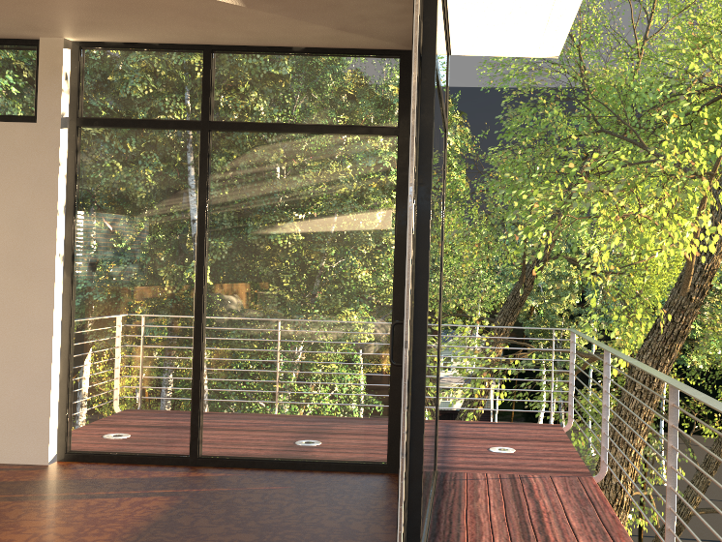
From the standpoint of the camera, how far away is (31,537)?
3.81 meters

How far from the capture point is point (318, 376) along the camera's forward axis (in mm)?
5082

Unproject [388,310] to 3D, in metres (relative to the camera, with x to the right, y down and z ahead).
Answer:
(0.16, 0.23, 5.04)

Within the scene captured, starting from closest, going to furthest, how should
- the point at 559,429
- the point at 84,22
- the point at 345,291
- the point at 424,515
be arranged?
the point at 424,515 < the point at 84,22 < the point at 345,291 < the point at 559,429

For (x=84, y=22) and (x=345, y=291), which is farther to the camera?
(x=345, y=291)

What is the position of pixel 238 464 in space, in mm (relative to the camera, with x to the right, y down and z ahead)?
(-712, 1133, 5133)

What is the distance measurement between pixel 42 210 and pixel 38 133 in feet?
1.48

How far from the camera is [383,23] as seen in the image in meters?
4.43

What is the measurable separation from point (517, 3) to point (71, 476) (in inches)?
138

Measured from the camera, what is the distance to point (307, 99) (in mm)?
5102

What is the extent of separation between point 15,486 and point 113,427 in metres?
0.68

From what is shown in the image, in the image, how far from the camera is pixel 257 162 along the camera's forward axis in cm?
514

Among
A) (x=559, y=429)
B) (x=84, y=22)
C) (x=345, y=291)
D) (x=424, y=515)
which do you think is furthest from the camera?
(x=559, y=429)

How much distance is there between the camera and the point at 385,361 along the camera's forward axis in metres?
5.04

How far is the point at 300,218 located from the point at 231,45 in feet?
3.60

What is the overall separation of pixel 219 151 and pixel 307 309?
1.07 m

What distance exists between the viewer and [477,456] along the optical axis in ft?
18.0

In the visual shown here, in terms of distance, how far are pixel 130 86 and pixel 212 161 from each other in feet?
2.17

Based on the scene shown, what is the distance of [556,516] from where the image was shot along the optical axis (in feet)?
13.5

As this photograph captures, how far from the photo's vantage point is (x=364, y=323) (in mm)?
5052

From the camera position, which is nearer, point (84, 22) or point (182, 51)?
point (84, 22)

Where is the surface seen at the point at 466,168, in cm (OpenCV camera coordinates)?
(208, -202, 1681)

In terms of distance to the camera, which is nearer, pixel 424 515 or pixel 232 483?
pixel 424 515
